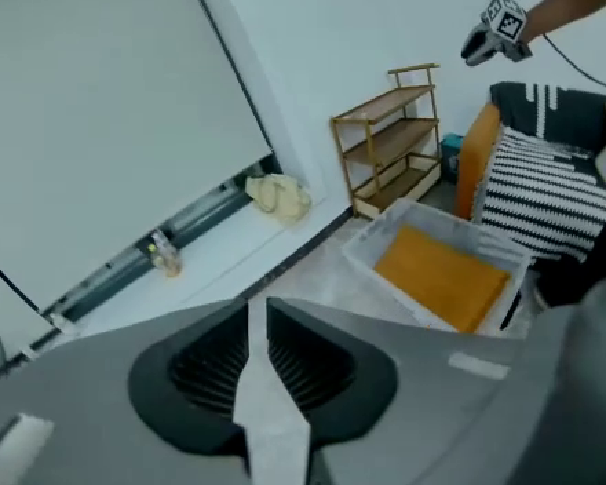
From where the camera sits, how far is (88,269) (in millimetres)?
751

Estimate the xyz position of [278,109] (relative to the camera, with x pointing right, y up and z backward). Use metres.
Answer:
(-0.094, 0.610, -0.831)

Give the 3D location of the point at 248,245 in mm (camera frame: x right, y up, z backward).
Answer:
(-288, -23, -1092)

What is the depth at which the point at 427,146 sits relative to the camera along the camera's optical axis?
1.39m

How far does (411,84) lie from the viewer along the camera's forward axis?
116.9cm

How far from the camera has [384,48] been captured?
1029 mm

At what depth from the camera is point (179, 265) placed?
3.337ft

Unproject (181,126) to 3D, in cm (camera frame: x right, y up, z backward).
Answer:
(-55.4, 52.9, -75.1)

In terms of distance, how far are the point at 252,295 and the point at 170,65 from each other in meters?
1.30

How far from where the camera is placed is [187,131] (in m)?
0.78

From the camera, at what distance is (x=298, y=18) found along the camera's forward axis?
66.4 cm

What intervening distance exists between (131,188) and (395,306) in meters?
1.35

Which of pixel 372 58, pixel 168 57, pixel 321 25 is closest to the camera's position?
pixel 168 57

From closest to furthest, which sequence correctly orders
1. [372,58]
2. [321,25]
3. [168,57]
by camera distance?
1. [168,57]
2. [321,25]
3. [372,58]

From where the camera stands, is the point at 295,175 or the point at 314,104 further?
the point at 295,175

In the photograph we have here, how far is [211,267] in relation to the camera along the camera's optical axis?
1.02 metres

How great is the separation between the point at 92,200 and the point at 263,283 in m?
1.02

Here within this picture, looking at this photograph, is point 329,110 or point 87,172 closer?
point 87,172

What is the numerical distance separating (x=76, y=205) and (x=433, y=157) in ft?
7.10

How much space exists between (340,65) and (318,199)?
2.568ft

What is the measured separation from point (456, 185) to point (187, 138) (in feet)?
5.74

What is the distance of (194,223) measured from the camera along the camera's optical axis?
4.005 ft

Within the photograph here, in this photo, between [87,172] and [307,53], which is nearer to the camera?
[87,172]
